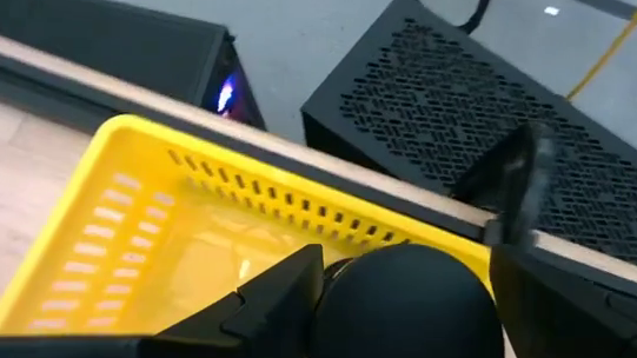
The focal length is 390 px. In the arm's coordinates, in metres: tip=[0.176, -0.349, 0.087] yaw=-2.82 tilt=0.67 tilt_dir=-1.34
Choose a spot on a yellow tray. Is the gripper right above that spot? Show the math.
Yellow tray: pixel (180, 216)
Spot straight below the gripper: (405, 261)
Offset right in the image ≈ -0.093 m
Offset up in the image ≈ 0.028 m
Image right, in the arm's axes = (cos(yaw), sin(yaw)) = (cos(-2.82), sin(-2.82)) = (-0.949, -0.316)
Image up, in the arm's axes = (-sin(yaw), cos(yaw)) = (0.316, -0.949)
Move = offset right * image right + offset up * image up = -0.093 * (-0.949, -0.316) + 0.028 * (0.316, -0.949) = (0.097, 0.003) m
Goal = tip + move = (0.176, -0.349) + (0.097, 0.003) = (0.273, -0.346) m
Distance to move = sqrt(0.097^2 + 0.003^2) = 0.097 m
Lined up (within 0.02 m)? 0.097 >= 0.02, so no
